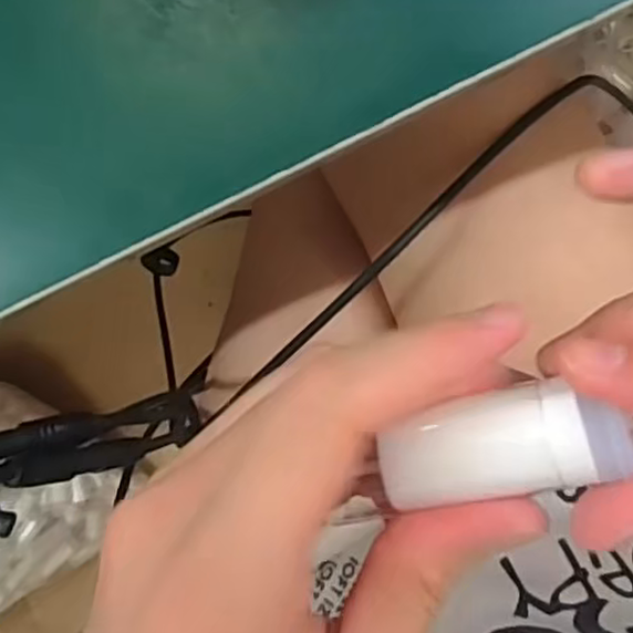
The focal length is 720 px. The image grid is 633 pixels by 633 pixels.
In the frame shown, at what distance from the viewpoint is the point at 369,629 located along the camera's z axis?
0.477ft

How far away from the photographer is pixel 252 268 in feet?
1.349

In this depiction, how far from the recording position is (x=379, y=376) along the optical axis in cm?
12.7

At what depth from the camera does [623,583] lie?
312mm

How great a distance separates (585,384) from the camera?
0.426 ft

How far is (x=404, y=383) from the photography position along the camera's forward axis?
12.9 cm

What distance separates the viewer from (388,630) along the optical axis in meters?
0.146

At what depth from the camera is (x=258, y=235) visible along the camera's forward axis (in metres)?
0.408

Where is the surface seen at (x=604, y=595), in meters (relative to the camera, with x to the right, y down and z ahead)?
(0.120, 0.110, 0.314)

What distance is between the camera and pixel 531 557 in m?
0.318
